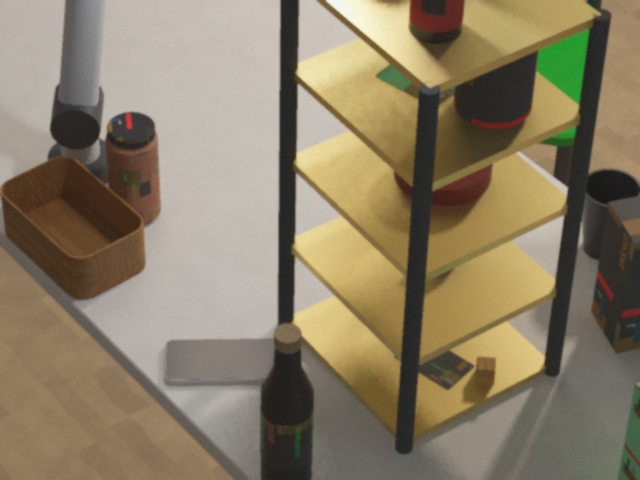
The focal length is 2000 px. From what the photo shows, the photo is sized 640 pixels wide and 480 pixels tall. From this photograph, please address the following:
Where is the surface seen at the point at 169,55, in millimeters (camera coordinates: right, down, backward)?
(-219, -268, -2910)

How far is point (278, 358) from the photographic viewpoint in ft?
7.144

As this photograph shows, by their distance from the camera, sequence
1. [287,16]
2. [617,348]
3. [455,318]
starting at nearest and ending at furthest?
[287,16] < [455,318] < [617,348]

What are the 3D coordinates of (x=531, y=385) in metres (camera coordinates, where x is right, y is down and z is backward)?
(0.257, 0.177, -2.435)

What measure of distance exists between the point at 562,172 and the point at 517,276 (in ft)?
4.063

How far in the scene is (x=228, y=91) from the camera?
285.1 centimetres

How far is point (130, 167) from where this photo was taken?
2.559m

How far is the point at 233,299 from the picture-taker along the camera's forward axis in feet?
8.320

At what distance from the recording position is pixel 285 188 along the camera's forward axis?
2339 mm

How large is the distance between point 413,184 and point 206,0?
1.020 m

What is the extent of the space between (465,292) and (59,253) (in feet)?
1.708

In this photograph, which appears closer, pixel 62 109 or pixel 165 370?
pixel 165 370

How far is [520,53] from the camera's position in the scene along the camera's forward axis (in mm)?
2052

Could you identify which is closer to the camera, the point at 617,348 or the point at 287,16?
the point at 287,16

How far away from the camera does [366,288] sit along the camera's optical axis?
234.9cm

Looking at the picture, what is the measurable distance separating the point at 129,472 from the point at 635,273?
4.573 feet

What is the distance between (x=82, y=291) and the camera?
251.9 centimetres
